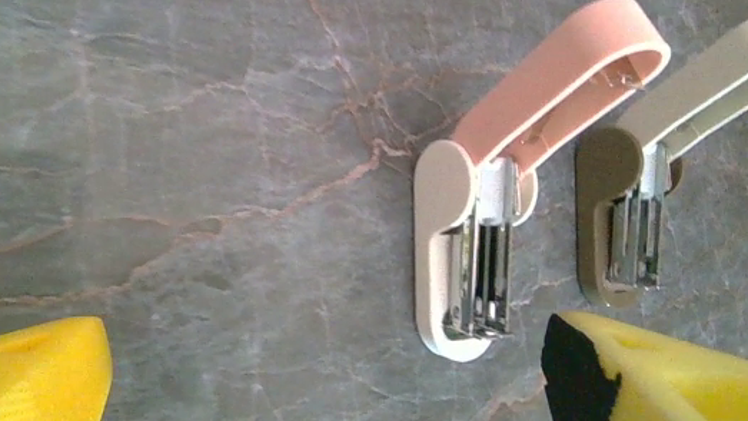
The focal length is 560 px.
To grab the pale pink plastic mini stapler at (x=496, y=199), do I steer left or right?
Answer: Right, that's it.
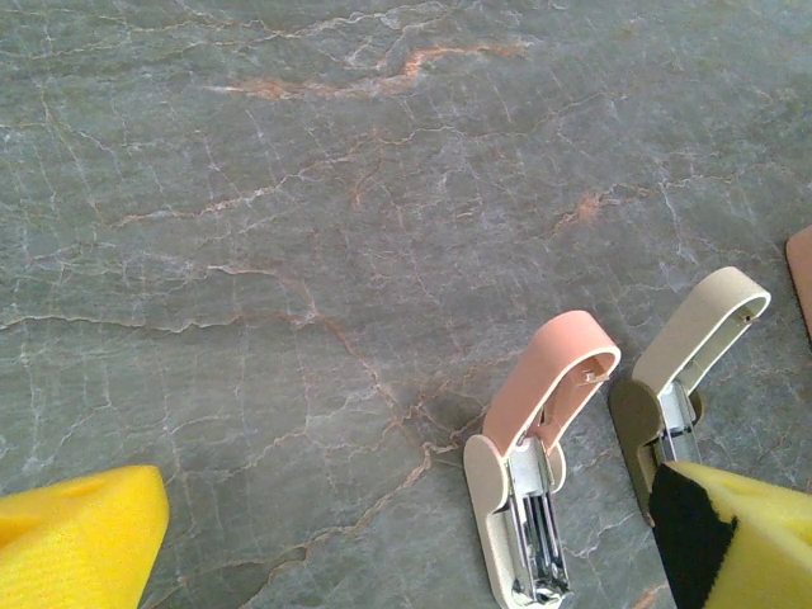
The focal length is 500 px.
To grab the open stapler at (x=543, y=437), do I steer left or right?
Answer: Right, that's it.
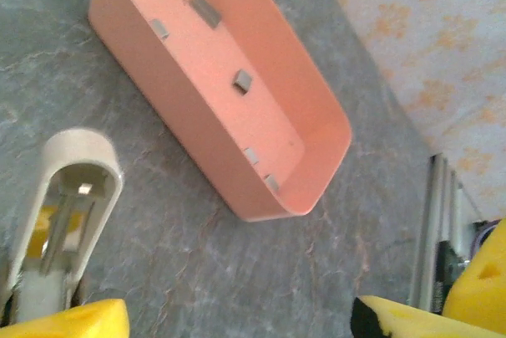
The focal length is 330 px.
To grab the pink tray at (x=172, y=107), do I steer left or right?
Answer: Left, that's it.
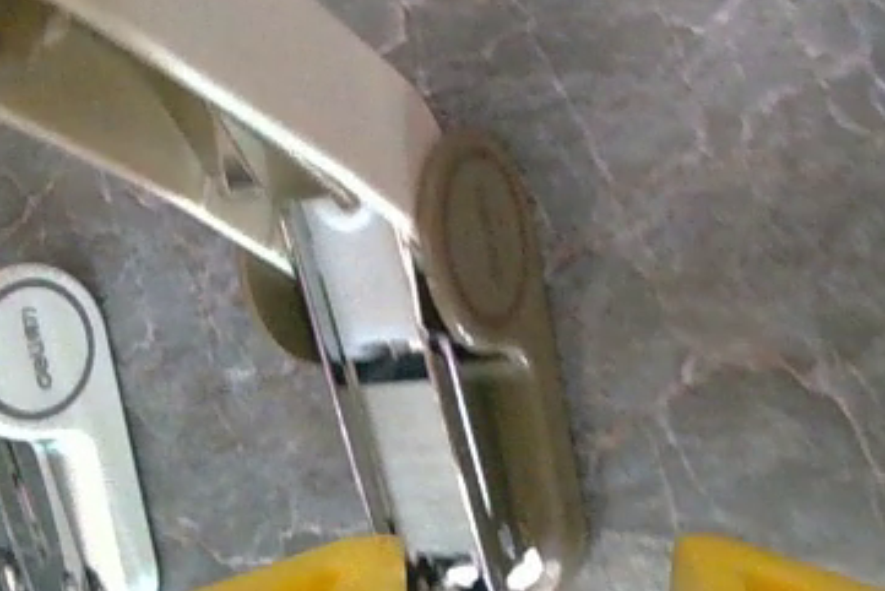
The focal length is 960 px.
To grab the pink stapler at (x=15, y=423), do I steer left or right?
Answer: Left, that's it.
